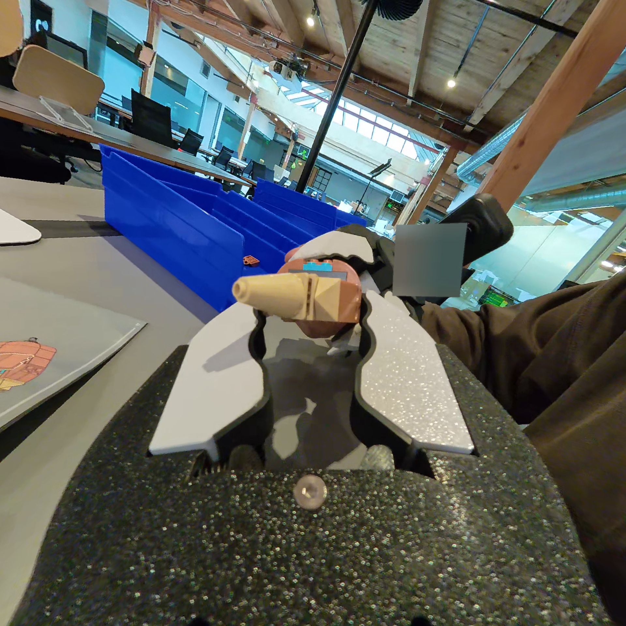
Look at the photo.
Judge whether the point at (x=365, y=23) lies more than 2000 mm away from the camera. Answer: No
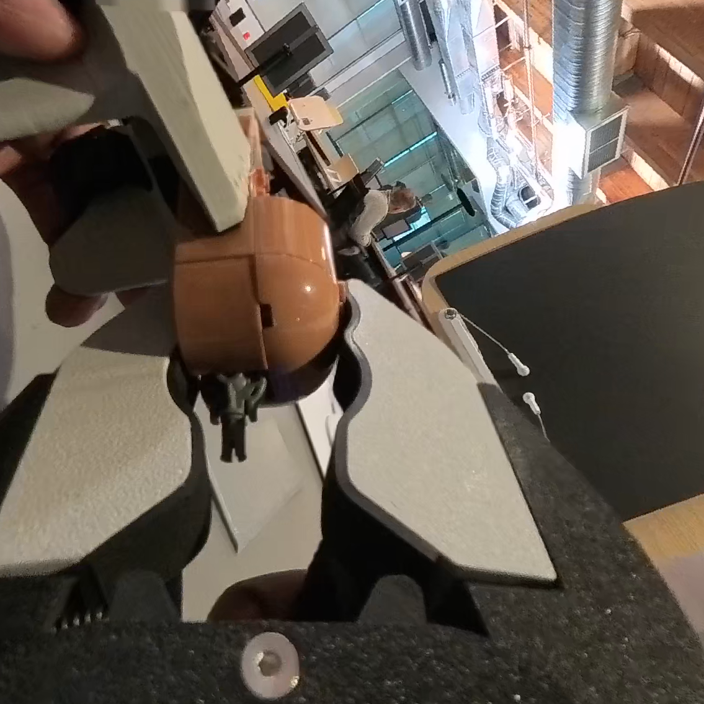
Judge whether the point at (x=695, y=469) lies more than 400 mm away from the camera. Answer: Yes
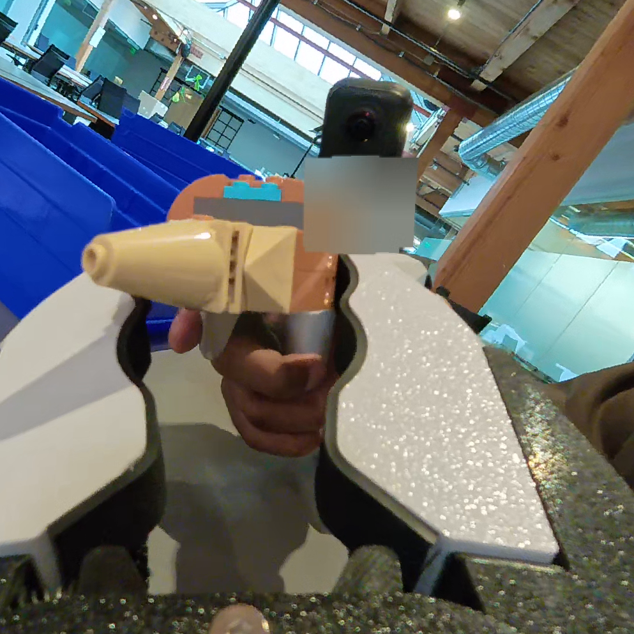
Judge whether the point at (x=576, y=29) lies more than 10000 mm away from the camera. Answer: No
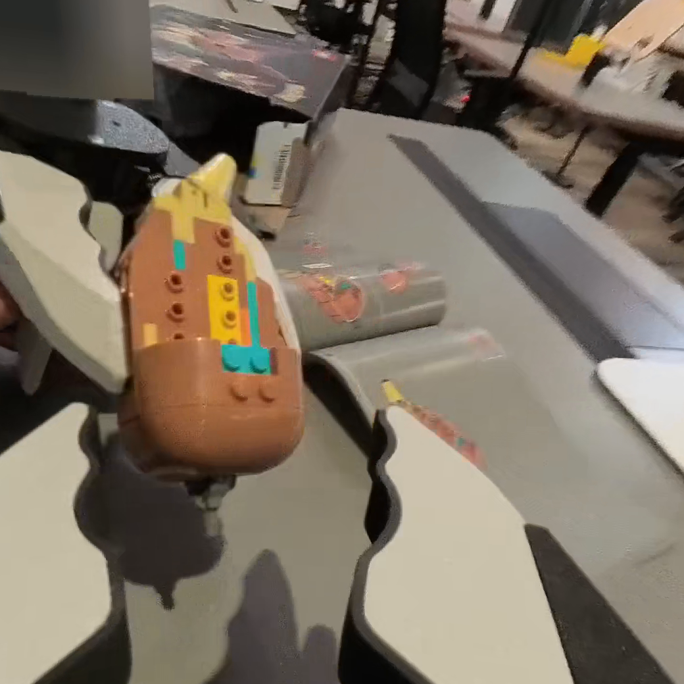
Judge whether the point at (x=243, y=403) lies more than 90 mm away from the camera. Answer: Yes
